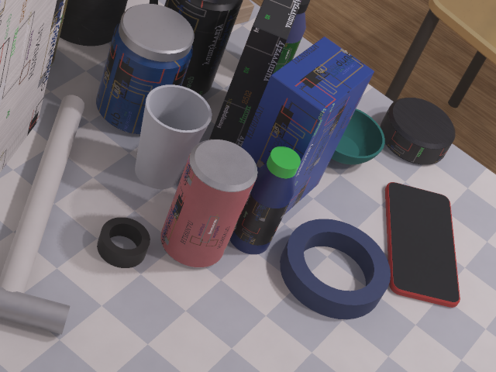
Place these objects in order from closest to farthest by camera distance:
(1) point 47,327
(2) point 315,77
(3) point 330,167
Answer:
(1) point 47,327
(2) point 315,77
(3) point 330,167

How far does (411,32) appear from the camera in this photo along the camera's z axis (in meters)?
2.948

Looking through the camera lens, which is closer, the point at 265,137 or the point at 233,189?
the point at 233,189

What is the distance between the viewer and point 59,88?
1.220m

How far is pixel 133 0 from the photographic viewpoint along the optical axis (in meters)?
1.364

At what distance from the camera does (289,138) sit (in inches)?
43.00

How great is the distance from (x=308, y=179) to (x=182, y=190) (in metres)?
0.182

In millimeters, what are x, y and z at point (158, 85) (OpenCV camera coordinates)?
(-92, -103, 1152)

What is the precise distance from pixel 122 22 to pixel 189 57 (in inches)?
3.07

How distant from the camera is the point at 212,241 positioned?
3.517 ft

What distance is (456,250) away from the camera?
1.231 metres

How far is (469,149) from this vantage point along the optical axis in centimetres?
268.5

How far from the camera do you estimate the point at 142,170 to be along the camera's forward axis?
1149 mm

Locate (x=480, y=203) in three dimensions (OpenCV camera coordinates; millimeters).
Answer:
(270, 20, 1298)

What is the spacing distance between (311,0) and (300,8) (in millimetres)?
1693

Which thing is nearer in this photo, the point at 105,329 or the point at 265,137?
the point at 105,329

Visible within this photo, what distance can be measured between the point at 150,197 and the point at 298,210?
16.3 cm
